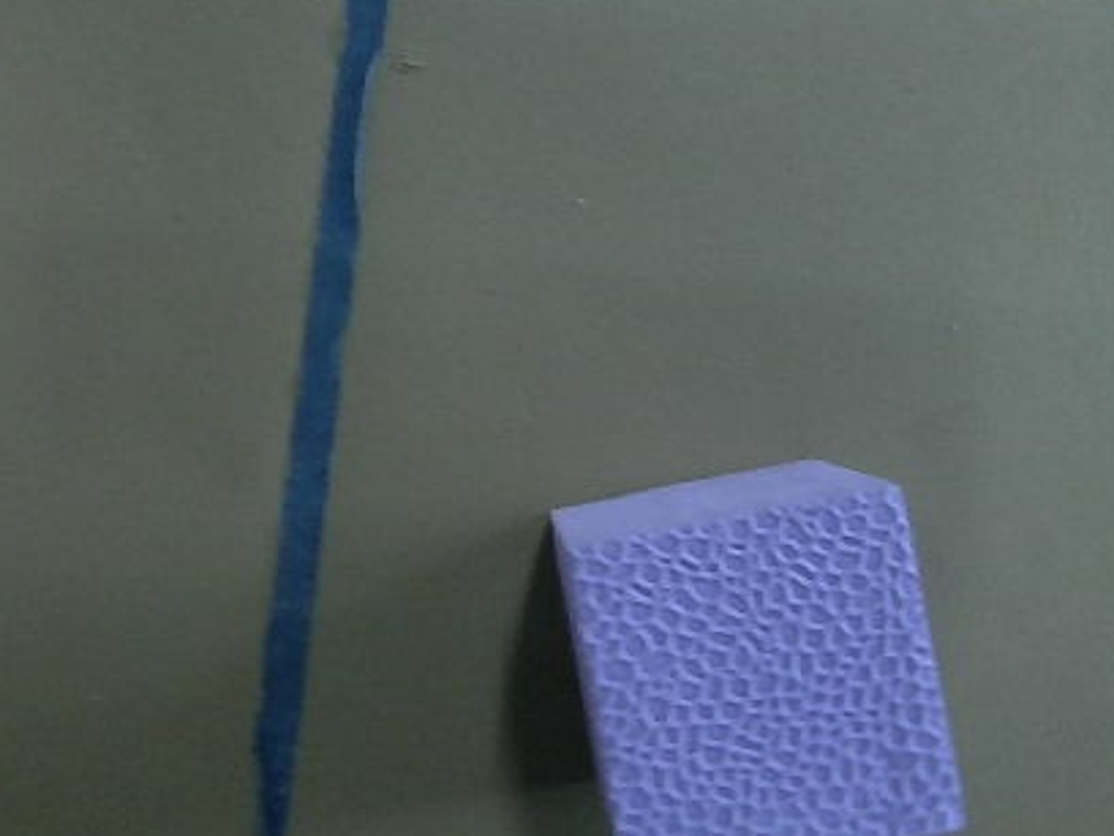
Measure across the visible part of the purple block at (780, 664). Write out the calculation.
Real span ≈ 6.1 cm
Opposite edges: (588, 703), (930, 635)
Span in pixels = √((930 − 588)² + (703 − 635)²) = 349 px
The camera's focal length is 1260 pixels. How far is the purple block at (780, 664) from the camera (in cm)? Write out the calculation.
Distance from the camera = focal length × real span / span in pixels = 1260 × 6.1 / 349 = 22.0 cm
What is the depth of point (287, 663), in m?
0.278
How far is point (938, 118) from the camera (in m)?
0.287
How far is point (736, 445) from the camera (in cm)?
28.2
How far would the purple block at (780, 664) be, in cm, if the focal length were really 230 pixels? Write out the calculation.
Distance from the camera = focal length × real span / span in pixels = 230 × 6.1 / 349 = 4.0 cm
